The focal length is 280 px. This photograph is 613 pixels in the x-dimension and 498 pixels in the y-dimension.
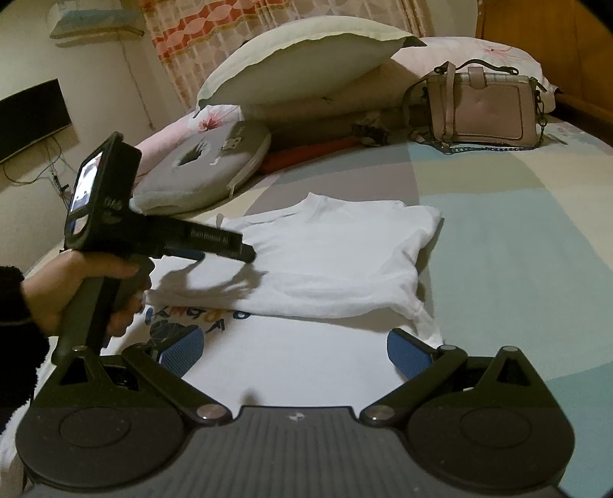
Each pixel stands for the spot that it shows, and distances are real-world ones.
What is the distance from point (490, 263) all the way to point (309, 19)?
1.743 feet

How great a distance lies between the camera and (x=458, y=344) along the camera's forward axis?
0.481ft

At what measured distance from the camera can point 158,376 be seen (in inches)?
2.72

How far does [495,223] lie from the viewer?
0.22 meters

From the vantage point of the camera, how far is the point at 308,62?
1.356ft

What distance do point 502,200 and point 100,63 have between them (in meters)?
2.86

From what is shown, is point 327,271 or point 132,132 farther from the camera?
point 132,132

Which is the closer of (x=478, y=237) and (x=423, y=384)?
(x=423, y=384)

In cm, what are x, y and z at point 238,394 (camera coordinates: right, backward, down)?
(-3.6, -16.5, 8.2)

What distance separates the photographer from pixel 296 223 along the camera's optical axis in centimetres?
32.2

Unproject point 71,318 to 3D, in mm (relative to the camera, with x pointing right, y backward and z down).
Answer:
(-179, -173, 43)

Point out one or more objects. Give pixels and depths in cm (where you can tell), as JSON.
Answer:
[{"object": "pastel checked sheet", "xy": [517, 229], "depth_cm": 20.3}, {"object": "wooden board", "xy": [543, 30]}, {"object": "white T-shirt", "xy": [337, 249], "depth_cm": 24.8}, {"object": "grey round cushion", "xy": [202, 168], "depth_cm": 49.6}, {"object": "pink handbag", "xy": [487, 107], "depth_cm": 34.6}]

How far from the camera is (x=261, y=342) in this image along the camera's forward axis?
19.6 centimetres

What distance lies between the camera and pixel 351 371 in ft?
0.51

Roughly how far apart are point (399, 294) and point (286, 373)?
86 mm

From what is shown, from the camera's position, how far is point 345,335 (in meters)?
0.18

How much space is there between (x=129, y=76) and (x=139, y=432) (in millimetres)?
2989

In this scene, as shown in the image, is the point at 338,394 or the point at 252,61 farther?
the point at 252,61
